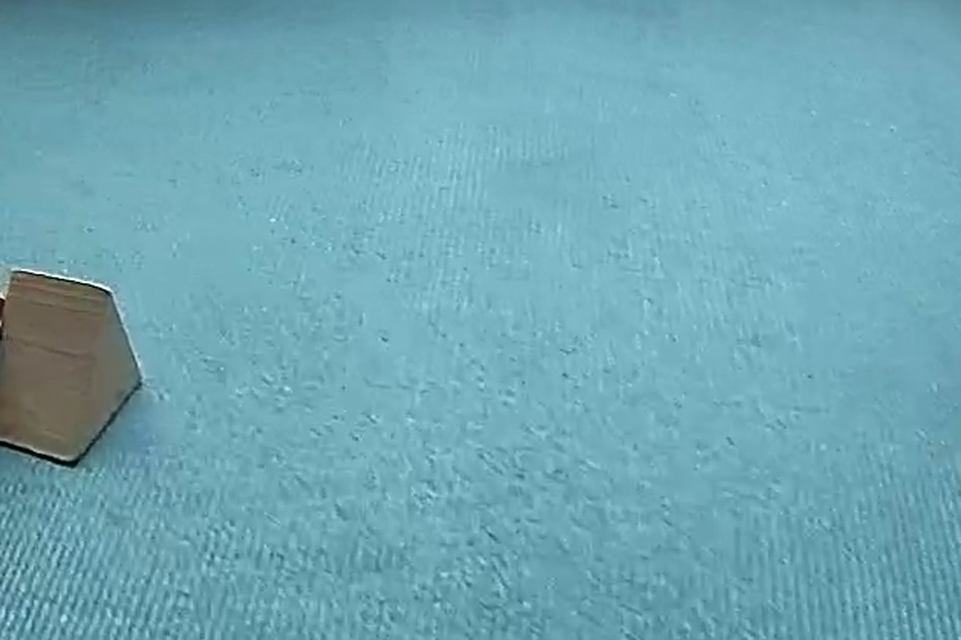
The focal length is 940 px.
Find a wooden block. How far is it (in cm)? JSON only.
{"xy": [63, 368], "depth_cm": 19.9}
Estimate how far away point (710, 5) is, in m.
0.328
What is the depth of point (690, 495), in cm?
17.4
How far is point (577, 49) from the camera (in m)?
0.305
